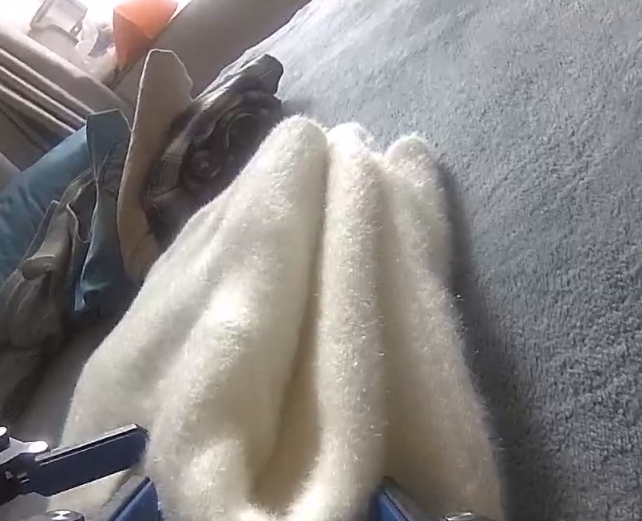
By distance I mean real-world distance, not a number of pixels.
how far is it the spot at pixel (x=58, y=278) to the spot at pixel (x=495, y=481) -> roughly 63.1 centimetres
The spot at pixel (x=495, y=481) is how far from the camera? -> It's 14.5 centimetres away.
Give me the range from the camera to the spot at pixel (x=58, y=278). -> Depth: 66.2 centimetres.
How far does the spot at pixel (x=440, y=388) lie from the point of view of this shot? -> Maybe 15.4 centimetres.
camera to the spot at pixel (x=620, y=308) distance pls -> Maybe 17.2 centimetres.
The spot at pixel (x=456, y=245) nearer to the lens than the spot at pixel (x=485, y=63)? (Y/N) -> Y
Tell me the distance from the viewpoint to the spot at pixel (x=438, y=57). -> It's 39.5 centimetres away.
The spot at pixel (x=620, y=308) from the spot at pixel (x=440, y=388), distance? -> About 6.9 centimetres apart.
